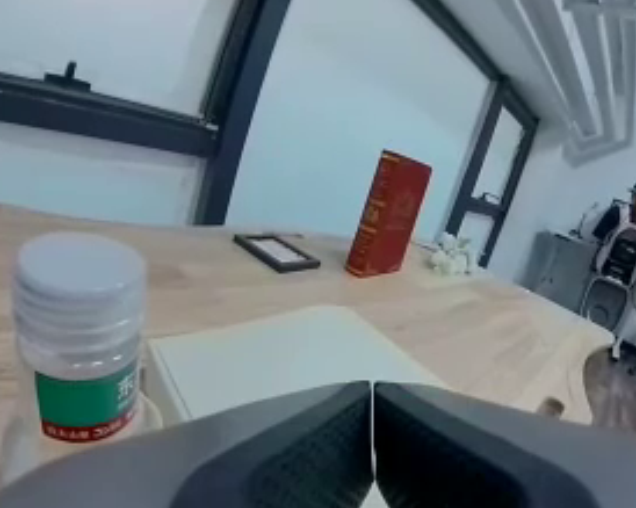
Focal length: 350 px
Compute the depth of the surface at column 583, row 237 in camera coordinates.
277.7 cm.
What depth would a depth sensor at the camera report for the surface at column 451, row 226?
217.1 cm.
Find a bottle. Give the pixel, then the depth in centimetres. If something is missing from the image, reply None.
column 82, row 339, 8.9 cm
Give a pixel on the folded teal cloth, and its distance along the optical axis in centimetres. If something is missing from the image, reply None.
None
